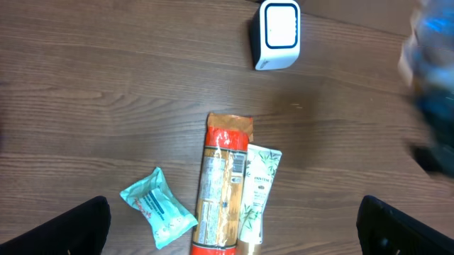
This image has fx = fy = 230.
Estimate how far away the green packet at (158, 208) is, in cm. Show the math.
True span: about 12.6 cm
Endpoints: (139, 180), (178, 237)
Span in the image = sqrt((178 - 139)^2 + (237 - 180)^2) = 69 px
Depth = focal length * true span / span in the image = 230 * 12.6 / 69 = 42.0 cm
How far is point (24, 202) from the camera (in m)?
0.39
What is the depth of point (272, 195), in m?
0.50
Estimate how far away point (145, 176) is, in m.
0.44
